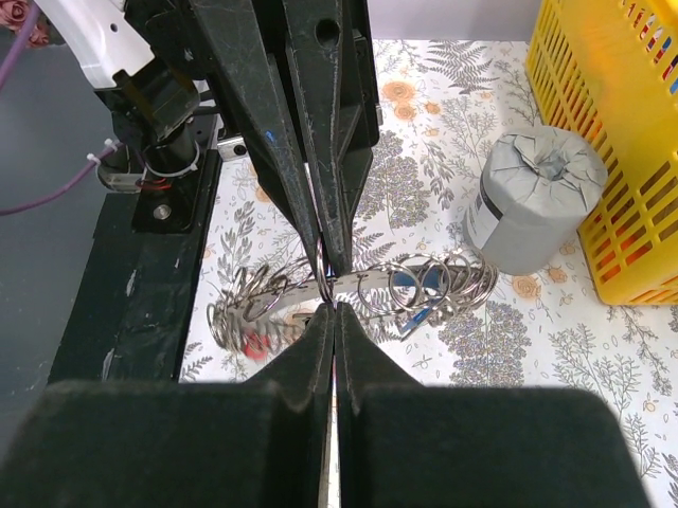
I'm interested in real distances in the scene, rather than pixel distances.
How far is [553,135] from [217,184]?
1.220 ft

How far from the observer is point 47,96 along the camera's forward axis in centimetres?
58.3

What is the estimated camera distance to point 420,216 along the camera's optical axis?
0.482 meters

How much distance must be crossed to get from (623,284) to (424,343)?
0.626 feet

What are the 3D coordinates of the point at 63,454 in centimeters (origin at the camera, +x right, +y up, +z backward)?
(-2.0, -1.4, -3.0)

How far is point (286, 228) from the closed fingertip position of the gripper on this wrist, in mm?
335

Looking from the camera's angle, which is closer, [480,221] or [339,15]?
[339,15]

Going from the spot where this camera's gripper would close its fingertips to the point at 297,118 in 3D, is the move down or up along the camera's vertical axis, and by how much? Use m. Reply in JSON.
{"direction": "up", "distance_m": 0.068}

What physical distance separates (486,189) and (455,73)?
300 mm

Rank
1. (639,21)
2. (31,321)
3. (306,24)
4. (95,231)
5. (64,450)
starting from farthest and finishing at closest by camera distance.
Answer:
1. (95,231)
2. (31,321)
3. (639,21)
4. (306,24)
5. (64,450)

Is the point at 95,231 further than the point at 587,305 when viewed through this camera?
Yes

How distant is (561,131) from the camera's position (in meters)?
0.390

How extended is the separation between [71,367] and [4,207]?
9.31 inches

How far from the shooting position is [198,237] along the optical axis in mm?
472

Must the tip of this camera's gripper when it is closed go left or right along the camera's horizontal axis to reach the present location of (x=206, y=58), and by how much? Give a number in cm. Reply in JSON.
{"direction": "left", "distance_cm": 5.1}

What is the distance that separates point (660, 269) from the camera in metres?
0.332

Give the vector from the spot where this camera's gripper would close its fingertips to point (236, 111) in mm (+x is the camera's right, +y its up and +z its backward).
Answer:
(-40, 79, -19)

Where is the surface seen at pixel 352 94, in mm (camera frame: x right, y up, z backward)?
(5, 67, -169)

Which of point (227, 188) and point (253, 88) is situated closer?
point (253, 88)

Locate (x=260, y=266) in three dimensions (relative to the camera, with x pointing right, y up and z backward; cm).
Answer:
(-8.6, -0.8, -45.1)

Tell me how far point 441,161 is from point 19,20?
62.6 centimetres

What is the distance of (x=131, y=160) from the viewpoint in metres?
0.520

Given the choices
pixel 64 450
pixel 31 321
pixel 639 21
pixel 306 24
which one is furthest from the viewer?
pixel 31 321

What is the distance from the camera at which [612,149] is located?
387 mm

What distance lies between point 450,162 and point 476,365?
254 millimetres

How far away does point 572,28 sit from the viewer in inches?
17.77

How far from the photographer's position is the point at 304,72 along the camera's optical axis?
138 mm
